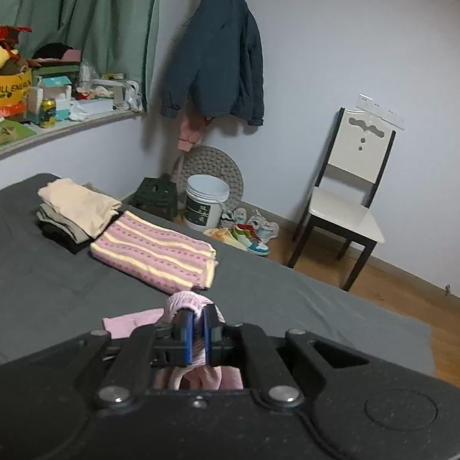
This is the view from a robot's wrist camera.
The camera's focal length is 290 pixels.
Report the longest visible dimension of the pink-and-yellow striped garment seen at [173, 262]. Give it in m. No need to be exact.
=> 0.30 m
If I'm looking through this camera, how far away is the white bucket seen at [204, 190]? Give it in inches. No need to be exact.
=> 64 in
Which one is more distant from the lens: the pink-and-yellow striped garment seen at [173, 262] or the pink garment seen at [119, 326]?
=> the pink-and-yellow striped garment
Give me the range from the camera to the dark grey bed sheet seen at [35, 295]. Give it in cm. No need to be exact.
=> 56 cm
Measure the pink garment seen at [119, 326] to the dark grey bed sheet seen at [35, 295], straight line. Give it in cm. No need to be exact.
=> 21 cm
